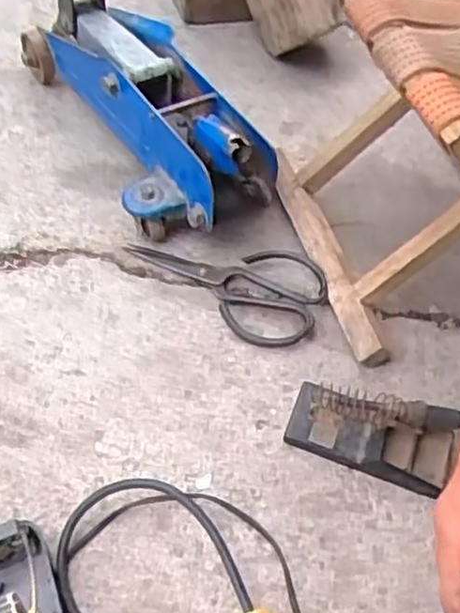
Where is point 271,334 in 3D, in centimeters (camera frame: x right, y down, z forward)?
(4.2, 2.8, 71.3)

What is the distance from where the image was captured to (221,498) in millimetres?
615

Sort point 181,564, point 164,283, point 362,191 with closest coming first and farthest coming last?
1. point 181,564
2. point 164,283
3. point 362,191

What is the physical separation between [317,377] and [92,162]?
0.38m

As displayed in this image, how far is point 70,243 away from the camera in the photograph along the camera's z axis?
2.552 feet

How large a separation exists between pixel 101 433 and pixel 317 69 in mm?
620

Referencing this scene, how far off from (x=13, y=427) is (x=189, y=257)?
0.26m

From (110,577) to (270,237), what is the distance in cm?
39.5

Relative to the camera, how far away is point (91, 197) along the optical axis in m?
0.82

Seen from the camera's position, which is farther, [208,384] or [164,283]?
[164,283]

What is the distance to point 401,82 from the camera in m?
0.53

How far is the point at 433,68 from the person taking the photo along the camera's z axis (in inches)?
20.76

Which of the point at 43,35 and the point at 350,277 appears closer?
the point at 350,277

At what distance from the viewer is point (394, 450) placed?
62.4 cm

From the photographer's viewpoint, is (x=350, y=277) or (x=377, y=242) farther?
(x=377, y=242)

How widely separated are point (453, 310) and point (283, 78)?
0.42m

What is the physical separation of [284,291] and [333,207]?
0.488 ft

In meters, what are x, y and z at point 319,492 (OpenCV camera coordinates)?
(0.079, 0.163, 0.624)

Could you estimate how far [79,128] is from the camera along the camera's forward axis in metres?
0.89

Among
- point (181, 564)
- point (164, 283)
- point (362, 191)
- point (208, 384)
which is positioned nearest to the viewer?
point (181, 564)

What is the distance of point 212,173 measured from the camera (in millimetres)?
712

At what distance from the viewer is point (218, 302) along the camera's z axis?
2.420ft

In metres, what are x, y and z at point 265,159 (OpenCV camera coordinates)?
(0.037, -0.153, 0.744)
